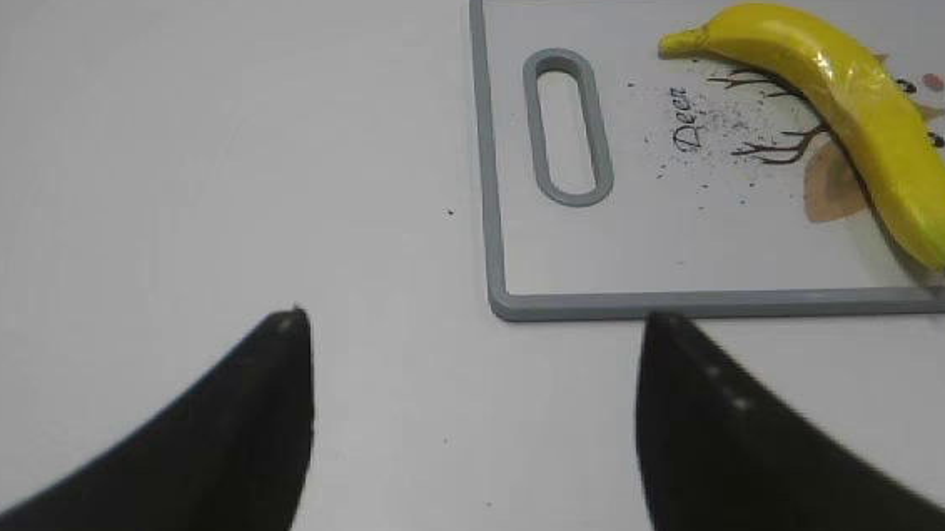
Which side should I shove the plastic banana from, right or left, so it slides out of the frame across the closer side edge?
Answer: Left
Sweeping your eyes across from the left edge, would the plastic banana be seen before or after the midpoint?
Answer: After
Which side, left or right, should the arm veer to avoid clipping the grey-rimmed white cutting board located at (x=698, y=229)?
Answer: Left
